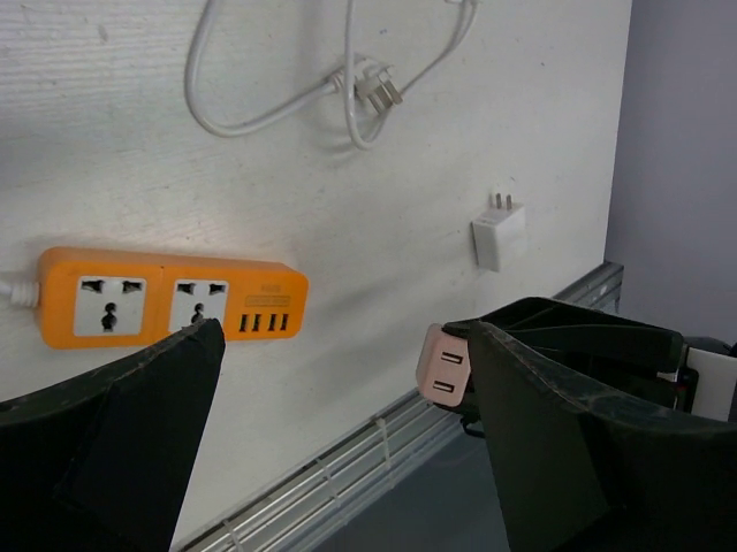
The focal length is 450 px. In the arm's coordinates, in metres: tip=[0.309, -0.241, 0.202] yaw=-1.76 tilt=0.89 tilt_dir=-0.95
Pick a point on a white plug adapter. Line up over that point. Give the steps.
White plug adapter: pixel (500, 229)
Going straight down, the gripper lands at: (164, 242)
Gap right in the picture: about 0.313 m
Gap up in the picture: about -0.022 m (as if seen from straight overhead; perspective puts the point's pixel above the landing spot)
Picture right, in the arm's axes = (cos(yaw), sin(yaw)) = (cos(-1.76), sin(-1.76)) = (-0.188, -0.982)
Picture up, in the arm's axes = (-sin(yaw), cos(yaw)) = (0.982, -0.188)
Move = gap right * picture right + gap up * picture up = 0.313 * (-0.188, -0.982) + (-0.022) * (0.982, -0.188) = (-0.080, -0.303) m
Target = tip + move = (0.309, -0.241) + (-0.080, -0.303) = (0.229, -0.544) m
Length of the move = sqrt((-0.080)^2 + (-0.303)^2) = 0.313 m
Already lined up (within 0.02 m)? 0.313 >= 0.02, so no
